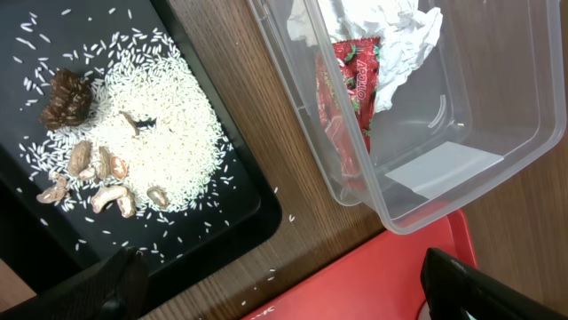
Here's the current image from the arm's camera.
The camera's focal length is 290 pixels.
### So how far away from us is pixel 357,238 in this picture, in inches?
Around 13.0 in.

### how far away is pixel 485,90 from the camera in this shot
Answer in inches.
Around 11.5 in.

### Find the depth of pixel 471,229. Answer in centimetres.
Around 38.2 cm.

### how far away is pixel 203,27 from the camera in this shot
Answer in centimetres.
Around 23.9 cm.

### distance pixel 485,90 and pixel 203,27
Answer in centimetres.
Around 28.1 cm.

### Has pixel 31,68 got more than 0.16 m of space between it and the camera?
Yes.

